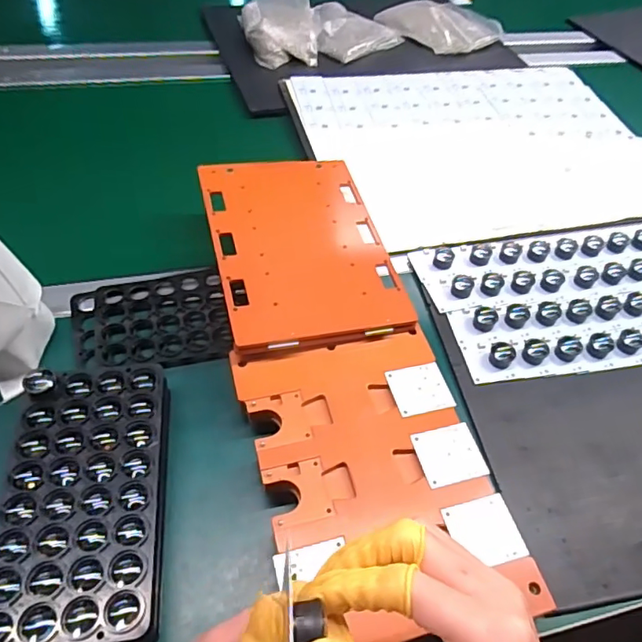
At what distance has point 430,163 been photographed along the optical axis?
0.68 metres

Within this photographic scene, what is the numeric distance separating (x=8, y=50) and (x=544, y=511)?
0.95m

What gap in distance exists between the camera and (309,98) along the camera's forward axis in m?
0.74

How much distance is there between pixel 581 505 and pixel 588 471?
3.1cm

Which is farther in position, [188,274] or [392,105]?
[392,105]

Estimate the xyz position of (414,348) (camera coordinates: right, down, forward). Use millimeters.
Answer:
(82, 24, 456)

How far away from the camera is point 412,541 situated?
21.9 centimetres

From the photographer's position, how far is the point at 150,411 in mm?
401

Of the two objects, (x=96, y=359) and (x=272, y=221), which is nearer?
(x=96, y=359)

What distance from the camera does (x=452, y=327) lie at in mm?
507

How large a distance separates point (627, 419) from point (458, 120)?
1.552ft

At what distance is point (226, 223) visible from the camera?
19.73 inches

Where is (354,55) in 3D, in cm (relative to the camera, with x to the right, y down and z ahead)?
(5.3, -41.8, 84.1)

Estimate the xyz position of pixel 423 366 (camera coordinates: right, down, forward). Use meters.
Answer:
(0.088, 0.039, 0.444)

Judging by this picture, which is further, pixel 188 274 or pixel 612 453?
pixel 188 274

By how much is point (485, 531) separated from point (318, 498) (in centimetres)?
11.7

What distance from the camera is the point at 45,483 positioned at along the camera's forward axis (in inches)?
14.22

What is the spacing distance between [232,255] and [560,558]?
1.183 feet

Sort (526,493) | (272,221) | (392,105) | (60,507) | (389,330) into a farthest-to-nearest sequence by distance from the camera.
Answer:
(392,105)
(272,221)
(389,330)
(526,493)
(60,507)

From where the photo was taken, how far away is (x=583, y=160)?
702 mm

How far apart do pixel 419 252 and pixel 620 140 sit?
40.3 cm

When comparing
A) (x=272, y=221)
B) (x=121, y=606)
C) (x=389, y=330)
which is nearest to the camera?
(x=121, y=606)

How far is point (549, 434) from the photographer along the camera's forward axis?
0.44 metres
